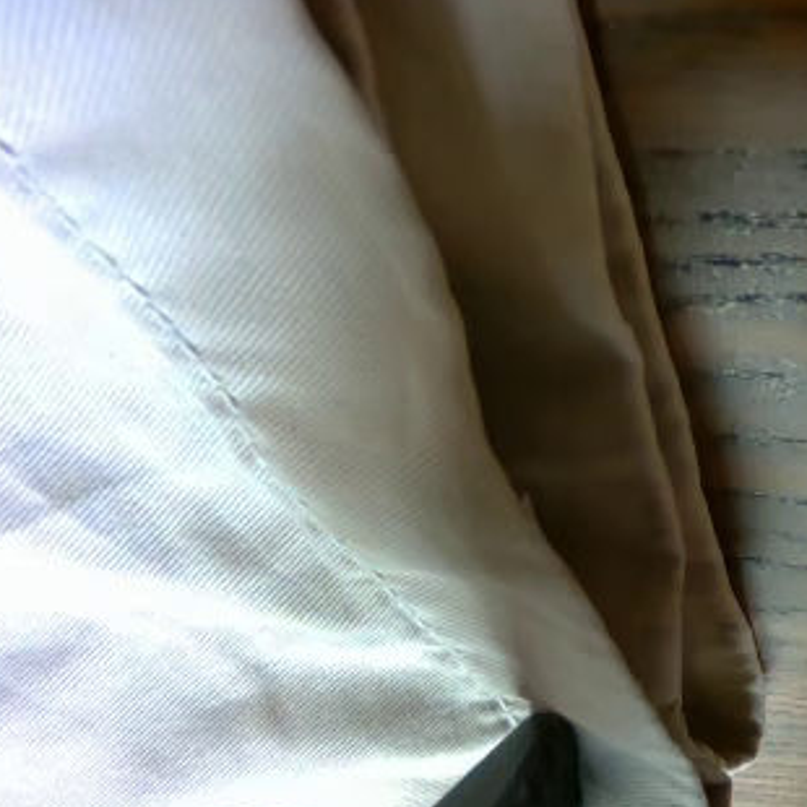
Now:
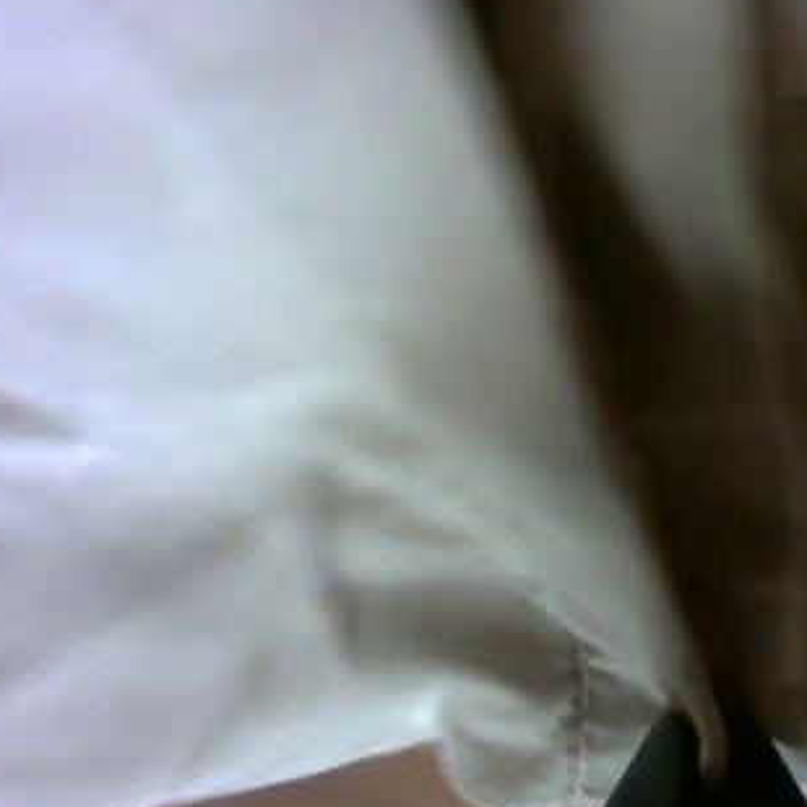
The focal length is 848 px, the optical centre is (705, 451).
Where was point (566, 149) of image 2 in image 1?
moved
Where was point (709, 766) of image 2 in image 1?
on the gripper
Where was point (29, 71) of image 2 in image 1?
out of view
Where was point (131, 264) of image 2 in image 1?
out of view
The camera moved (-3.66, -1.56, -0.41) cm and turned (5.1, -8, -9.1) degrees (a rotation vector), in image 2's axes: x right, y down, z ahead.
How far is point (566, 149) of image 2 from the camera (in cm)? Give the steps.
In image 1: it moved, so can't triangulate
Estimated depth ≈ 6.9 cm
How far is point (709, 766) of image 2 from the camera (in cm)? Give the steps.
In image 1: it moves with the camera, so can't triangulate
Estimated depth ≈ 8.6 cm
